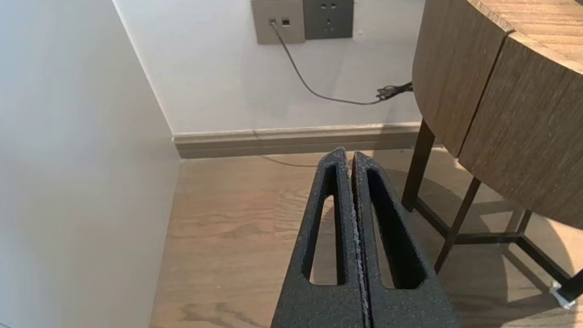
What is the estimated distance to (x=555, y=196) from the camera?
33.5cm

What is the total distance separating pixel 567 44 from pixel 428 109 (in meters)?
0.164

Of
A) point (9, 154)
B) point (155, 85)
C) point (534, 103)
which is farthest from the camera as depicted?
point (155, 85)

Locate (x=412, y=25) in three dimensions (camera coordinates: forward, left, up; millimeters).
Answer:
(695, -209, 241)

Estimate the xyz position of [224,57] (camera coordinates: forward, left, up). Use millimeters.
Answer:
(741, 123, 191)

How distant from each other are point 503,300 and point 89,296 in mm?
669

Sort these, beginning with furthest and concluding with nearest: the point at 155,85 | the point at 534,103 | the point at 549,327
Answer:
the point at 155,85
the point at 549,327
the point at 534,103

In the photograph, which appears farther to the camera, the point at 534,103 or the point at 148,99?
the point at 148,99

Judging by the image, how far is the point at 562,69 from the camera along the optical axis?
26.8cm

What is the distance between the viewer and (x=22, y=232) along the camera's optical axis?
1.440ft

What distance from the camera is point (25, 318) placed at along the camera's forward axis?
436mm

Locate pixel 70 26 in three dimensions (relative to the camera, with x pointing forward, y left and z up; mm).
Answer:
(540, 287, 178)

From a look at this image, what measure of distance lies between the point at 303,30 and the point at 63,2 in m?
0.350

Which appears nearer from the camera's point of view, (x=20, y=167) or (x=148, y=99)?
(x=20, y=167)

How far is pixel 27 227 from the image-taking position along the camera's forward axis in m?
0.445

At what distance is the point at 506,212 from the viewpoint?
2.595ft

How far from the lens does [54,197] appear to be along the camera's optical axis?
1.610ft

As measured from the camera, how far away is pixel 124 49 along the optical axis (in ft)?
2.248

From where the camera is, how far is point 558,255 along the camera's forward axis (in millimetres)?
720

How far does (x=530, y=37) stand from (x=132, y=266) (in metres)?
0.641

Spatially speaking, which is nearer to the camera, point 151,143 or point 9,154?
point 9,154

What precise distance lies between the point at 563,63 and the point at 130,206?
0.632 meters

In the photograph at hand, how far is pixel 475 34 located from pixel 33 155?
0.470 m
